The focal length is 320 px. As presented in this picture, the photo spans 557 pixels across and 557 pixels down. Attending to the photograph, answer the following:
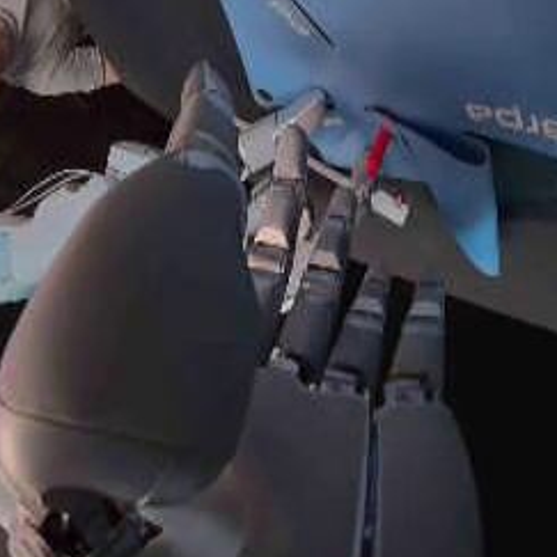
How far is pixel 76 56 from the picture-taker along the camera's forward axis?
22.02 inches

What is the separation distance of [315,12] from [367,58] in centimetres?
3.0

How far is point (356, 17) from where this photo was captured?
0.111m

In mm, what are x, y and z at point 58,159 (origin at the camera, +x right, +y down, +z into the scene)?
(-929, -374, 1061)

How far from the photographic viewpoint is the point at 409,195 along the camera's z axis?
26.5 centimetres

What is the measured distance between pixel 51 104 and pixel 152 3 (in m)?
1.232

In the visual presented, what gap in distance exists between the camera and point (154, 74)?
32.5 cm

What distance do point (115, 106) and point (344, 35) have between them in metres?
1.305

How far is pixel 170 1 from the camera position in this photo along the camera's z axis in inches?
6.63

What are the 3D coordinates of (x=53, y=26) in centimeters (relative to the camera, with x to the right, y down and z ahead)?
(-51.8, -46.1, 49.4)

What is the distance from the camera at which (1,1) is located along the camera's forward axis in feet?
1.291

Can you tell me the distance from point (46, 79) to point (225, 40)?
0.683 m

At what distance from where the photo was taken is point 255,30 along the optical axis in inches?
6.20

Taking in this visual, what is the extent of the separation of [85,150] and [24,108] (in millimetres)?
321

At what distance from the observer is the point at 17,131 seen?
928 millimetres

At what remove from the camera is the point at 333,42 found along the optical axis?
13.3cm

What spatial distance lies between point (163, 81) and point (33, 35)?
511 millimetres

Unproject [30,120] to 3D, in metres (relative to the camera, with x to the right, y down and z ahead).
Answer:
(-1.025, -0.491, 0.948)
